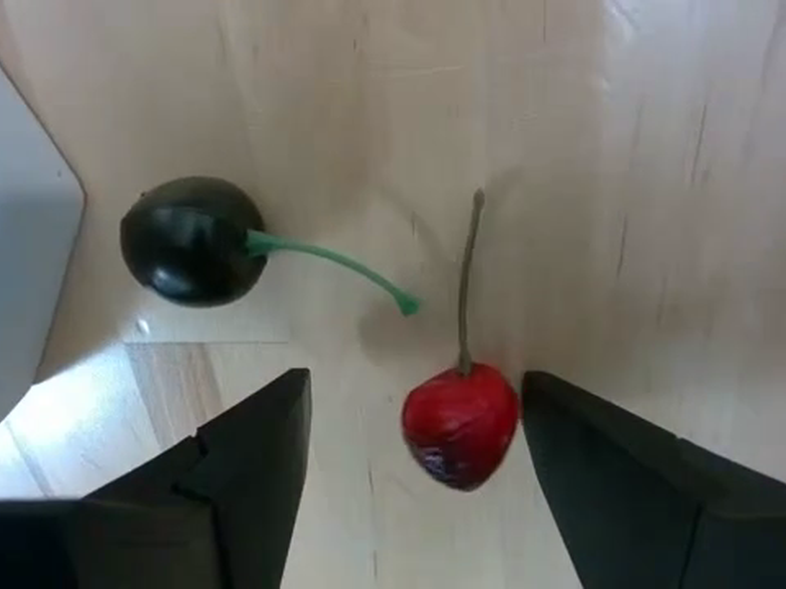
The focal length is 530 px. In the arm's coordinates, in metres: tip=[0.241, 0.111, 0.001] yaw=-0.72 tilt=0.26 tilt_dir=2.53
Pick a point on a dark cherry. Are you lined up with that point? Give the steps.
Dark cherry: pixel (190, 242)
Going straight down, the gripper lands at: (420, 392)
Offset right in the image ≈ -0.040 m
Offset up in the image ≈ 0.032 m
Image right, in the arm's axes = (cos(yaw), sin(yaw)) = (cos(-0.72), sin(-0.72)) = (0.752, -0.659)
Image up, in the arm's axes = (-sin(yaw), cos(yaw)) = (0.659, 0.752)
Move = offset right × image right + offset up × image up = -0.040 × (0.752, -0.659) + 0.032 × (0.659, 0.752) = (-0.009, 0.050) m
New position = tip + move = (0.241, 0.111) + (-0.009, 0.050) = (0.232, 0.161) m
Distance to move = √((-0.009)² + 0.050²) = 0.051 m
Lined up (within 0.02 m)? 0.051 ≥ 0.02, so no
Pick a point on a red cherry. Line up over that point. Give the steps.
Red cherry: pixel (464, 429)
Going straight down, the gripper lands at: (420, 392)
Offset right in the image ≈ 0.010 m
Offset up in the image ≈ -0.003 m
Image right, in the arm's axes = (cos(yaw), sin(yaw)) = (cos(-0.72), sin(-0.72)) = (0.752, -0.659)
Image up, in the arm's axes = (-sin(yaw), cos(yaw)) = (0.659, 0.752)
Move = offset right × image right + offset up × image up = 0.010 × (0.752, -0.659) + (-0.003) × (0.659, 0.752) = (0.006, -0.009) m
New position = tip + move = (0.241, 0.111) + (0.006, -0.009) = (0.247, 0.102) m
Distance to move = √(0.006² + (-0.009)²) = 0.011 m
Lined up before the move (within 0.02 m)? 0.011 < 0.02, so yes
